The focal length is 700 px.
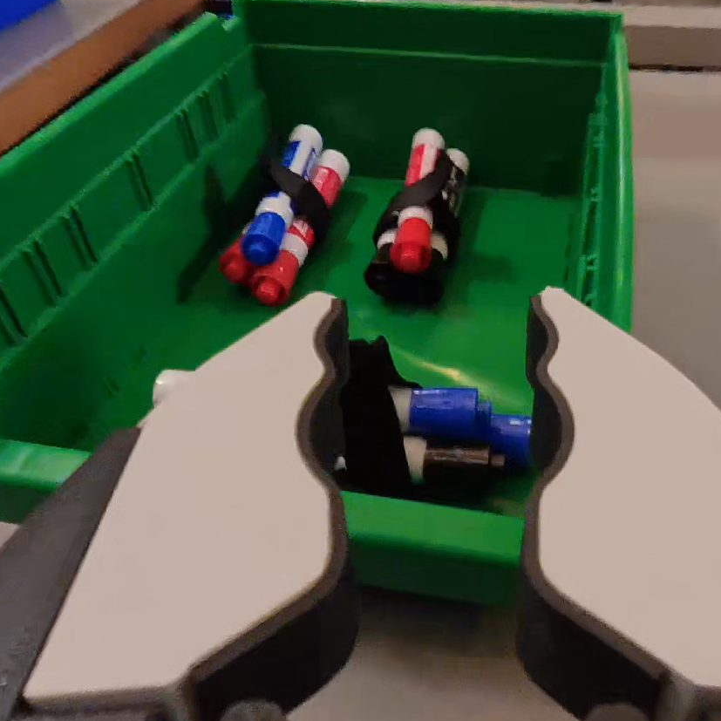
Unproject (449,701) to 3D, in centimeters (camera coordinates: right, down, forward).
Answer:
(2.8, 10.0, 20.6)

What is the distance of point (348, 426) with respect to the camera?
9.33 inches

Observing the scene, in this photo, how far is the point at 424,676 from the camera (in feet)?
0.696

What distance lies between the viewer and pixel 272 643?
0.069 m

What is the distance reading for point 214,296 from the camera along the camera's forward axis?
0.359 m

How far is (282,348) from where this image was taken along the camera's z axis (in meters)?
0.111

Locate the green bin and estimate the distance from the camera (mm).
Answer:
(44, 292), 276 mm

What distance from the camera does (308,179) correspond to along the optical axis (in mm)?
386

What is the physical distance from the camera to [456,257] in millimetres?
366

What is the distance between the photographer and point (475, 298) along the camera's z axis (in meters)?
0.341
